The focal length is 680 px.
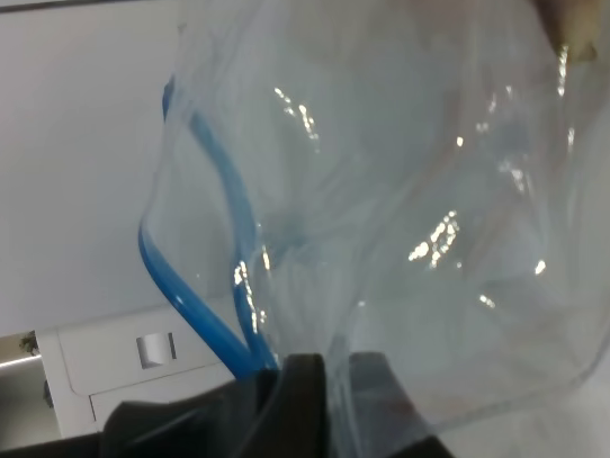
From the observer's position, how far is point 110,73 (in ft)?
2.393

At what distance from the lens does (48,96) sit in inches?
28.64

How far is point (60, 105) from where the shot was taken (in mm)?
738

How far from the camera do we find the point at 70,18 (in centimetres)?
68.2

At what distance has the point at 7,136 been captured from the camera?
74.6cm

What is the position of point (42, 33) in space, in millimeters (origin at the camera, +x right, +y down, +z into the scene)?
(-261, -195, 684)

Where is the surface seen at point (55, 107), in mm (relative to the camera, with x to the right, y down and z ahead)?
(-268, -131, 739)

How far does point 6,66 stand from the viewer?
69.5 cm

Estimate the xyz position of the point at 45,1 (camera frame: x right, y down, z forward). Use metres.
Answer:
(-0.251, -0.220, 0.666)

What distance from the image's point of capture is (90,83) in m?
0.731

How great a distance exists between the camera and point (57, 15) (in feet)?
2.221

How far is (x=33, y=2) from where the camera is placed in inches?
26.11
